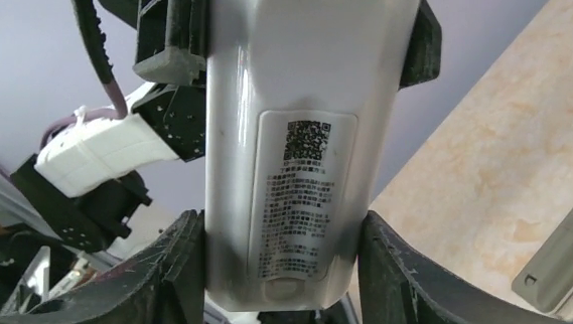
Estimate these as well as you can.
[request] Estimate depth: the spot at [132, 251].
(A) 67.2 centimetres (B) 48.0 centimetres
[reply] (B) 48.0 centimetres
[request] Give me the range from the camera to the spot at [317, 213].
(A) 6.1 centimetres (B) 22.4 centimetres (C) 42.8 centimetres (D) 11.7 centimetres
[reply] (D) 11.7 centimetres
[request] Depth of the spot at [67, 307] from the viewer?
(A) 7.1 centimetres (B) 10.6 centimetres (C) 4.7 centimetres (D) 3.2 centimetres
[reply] (A) 7.1 centimetres
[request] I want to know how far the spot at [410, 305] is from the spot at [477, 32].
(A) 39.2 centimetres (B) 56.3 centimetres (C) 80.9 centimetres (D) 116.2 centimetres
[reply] (C) 80.9 centimetres
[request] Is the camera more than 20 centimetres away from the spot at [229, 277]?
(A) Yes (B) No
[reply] (B) No
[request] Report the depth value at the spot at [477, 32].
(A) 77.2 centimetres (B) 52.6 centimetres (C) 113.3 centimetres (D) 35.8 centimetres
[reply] (A) 77.2 centimetres
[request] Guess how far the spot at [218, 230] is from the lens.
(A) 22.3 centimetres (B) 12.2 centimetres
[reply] (B) 12.2 centimetres
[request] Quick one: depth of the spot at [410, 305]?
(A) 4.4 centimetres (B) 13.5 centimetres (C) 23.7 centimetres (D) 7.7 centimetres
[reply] (D) 7.7 centimetres
